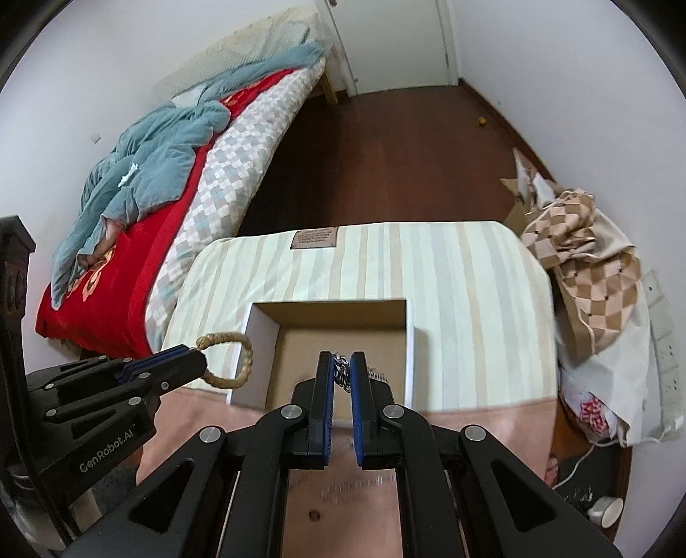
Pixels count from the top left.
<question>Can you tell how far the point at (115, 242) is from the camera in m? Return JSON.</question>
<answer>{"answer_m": 0.588}</answer>
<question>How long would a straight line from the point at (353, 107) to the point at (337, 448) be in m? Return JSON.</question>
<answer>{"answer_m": 2.059}</answer>
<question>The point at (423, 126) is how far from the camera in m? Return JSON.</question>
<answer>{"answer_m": 1.279}</answer>
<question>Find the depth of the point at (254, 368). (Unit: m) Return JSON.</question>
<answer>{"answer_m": 0.289}</answer>
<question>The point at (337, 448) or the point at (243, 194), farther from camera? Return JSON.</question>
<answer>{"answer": "point at (243, 194)"}</answer>
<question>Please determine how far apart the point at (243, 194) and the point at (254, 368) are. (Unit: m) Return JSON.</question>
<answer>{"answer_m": 0.473}</answer>
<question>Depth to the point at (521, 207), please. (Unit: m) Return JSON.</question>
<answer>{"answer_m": 0.619}</answer>
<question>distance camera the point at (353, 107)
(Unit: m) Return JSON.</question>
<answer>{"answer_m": 1.623}</answer>
